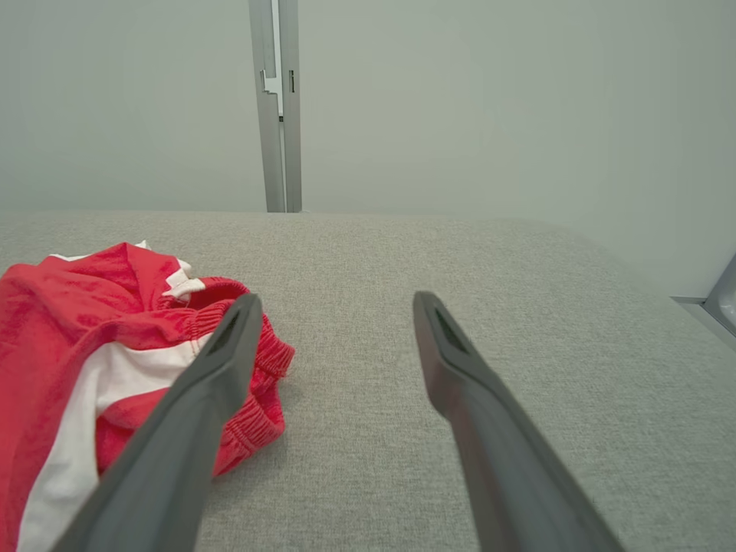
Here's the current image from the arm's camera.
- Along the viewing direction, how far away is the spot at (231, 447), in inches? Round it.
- 6 inches
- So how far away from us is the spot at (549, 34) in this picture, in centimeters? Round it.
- 64 centimeters
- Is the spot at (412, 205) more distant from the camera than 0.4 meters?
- yes
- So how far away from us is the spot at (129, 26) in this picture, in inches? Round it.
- 23 inches
